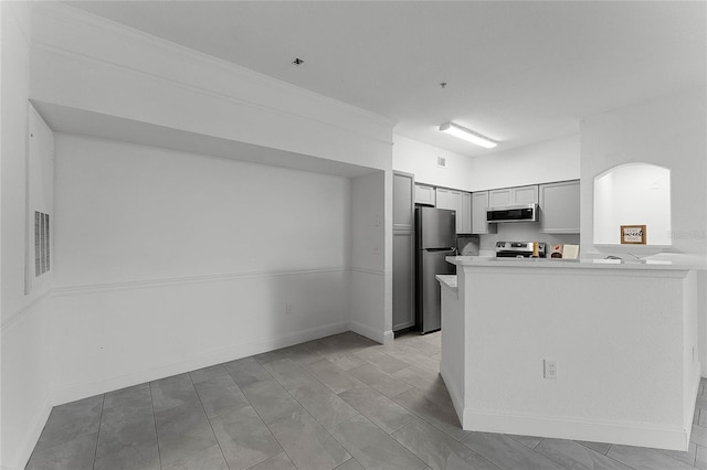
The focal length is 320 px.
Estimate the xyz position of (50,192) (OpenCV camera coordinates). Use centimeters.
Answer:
(-229, -32, 239)

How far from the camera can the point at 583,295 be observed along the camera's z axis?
2.03 m

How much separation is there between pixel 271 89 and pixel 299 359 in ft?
9.03

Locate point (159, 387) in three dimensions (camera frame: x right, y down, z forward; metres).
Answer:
(-1.69, 1.33, 2.74)

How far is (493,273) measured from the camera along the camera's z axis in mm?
2152

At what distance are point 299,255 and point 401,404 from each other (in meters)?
2.08

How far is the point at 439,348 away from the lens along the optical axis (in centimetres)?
375

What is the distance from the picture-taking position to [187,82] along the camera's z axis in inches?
100

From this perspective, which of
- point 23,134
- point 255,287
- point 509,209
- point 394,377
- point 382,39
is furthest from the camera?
point 509,209

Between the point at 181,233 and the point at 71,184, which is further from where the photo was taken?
the point at 181,233

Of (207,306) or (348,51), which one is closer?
(348,51)

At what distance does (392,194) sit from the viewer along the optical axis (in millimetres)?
4113

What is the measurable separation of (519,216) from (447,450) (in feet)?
13.2

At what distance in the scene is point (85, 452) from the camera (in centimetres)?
194

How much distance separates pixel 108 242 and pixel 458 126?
4.13 meters

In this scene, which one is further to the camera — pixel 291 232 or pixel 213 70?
pixel 291 232

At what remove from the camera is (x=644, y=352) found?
1.95m

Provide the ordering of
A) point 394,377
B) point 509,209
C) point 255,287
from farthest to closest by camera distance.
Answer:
point 509,209
point 255,287
point 394,377

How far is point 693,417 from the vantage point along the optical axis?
227cm

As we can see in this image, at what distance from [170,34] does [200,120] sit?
613 millimetres

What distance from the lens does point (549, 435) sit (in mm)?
2047

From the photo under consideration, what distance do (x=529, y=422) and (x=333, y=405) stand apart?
1378 mm

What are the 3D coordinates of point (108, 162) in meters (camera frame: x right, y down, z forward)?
(-2.08, -0.62, 2.69)
